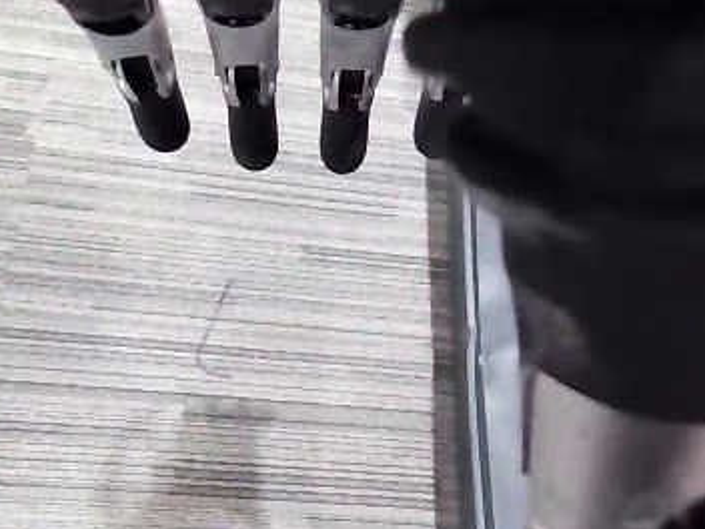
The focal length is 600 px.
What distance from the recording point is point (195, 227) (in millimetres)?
655

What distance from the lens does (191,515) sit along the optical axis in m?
0.539

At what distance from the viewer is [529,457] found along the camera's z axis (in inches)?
3.77

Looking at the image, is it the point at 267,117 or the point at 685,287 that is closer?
the point at 685,287

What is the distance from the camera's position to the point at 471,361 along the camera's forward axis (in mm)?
519

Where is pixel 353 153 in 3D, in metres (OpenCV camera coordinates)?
(0.000, -0.035, 0.196)

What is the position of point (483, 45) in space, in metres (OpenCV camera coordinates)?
(0.013, -0.022, 0.063)

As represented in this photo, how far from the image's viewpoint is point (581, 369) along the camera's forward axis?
0.080 meters

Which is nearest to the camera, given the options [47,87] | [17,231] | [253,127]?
[253,127]

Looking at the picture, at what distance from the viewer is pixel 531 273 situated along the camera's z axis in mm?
76

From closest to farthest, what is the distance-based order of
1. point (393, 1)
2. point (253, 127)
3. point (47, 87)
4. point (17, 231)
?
point (393, 1)
point (253, 127)
point (17, 231)
point (47, 87)

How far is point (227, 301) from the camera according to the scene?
62.8cm

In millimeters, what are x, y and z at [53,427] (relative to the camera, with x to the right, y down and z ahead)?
(-282, 153, 549)

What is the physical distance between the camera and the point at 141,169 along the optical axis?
671 mm

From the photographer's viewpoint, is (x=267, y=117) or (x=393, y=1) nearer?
(x=393, y=1)

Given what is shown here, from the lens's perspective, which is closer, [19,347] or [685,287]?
[685,287]

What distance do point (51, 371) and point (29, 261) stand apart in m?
0.120

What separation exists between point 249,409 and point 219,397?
0.032 metres

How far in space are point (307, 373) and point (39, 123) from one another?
0.408 metres

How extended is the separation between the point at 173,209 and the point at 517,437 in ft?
1.382

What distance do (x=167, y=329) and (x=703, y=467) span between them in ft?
1.882

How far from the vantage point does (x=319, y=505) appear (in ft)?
1.838

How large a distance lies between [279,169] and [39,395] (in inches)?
13.74
